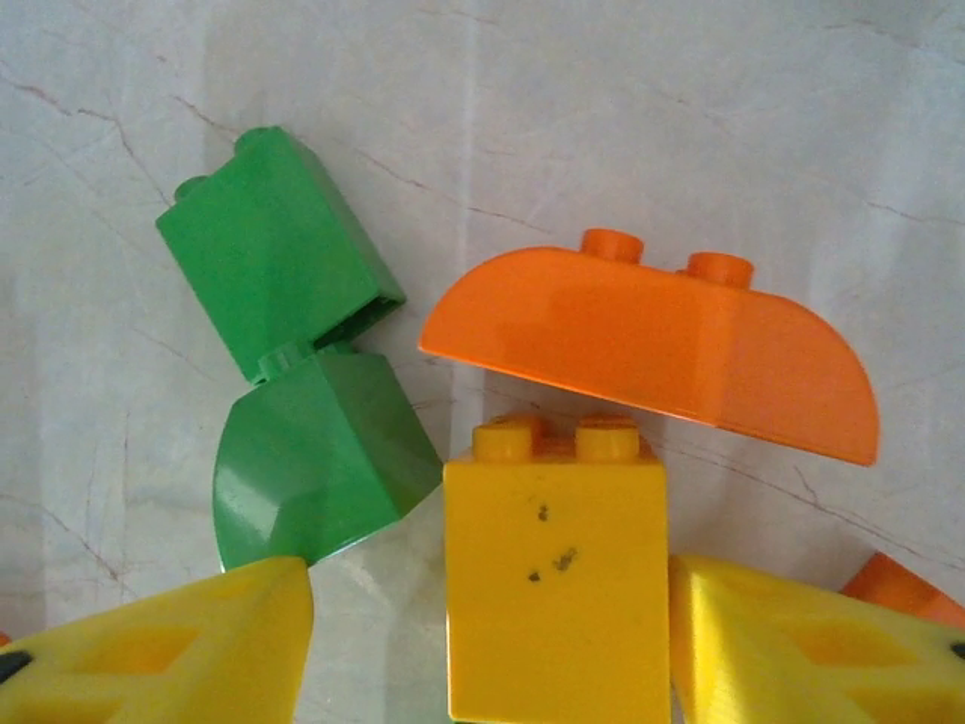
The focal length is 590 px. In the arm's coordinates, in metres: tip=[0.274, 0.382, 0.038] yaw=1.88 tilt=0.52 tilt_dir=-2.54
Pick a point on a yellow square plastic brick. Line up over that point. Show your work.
Yellow square plastic brick: pixel (555, 581)
Where the gripper would land: (484, 587)
Error right in the picture ≈ 0.011 m
Error up in the picture ≈ 0.004 m
Picture right, in the arm's axes = (cos(yaw), sin(yaw)) = (cos(1.88), sin(1.88)) = (-0.304, 0.953)
Picture up, in the arm's axes = (-sin(yaw), cos(yaw)) = (-0.953, -0.304)
Move = error right × picture right + error up × picture up = 0.011 × (-0.304, 0.953) + 0.004 × (-0.953, -0.304) = (-0.007, 0.009) m
Goal = tip + move = (0.274, 0.382) + (-0.007, 0.009) = (0.267, 0.391) m
Length of the move = √((-0.007)² + 0.009²) = 0.011 m
Lined up before moving (within 0.02 m)? 0.011 < 0.02, so yes
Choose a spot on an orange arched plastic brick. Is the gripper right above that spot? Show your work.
Orange arched plastic brick: pixel (649, 355)
Where the gripper would land: (484, 587)
Error right in the picture ≈ 0.024 m
Error up in the picture ≈ 0.035 m
Picture right, in the arm's axes = (cos(yaw), sin(yaw)) = (cos(1.88), sin(1.88)) = (-0.304, 0.953)
Picture up, in the arm's axes = (-sin(yaw), cos(yaw)) = (-0.953, -0.304)
Move = error right × picture right + error up × picture up = 0.024 × (-0.304, 0.953) + 0.035 × (-0.953, -0.304) = (-0.041, 0.012) m
Goal = tip + move = (0.274, 0.382) + (-0.041, 0.012) = (0.233, 0.394) m
Length of the move = √((-0.041)² + 0.012²) = 0.043 m
Lined up (within 0.02 m)? 0.043 ≥ 0.02, so no
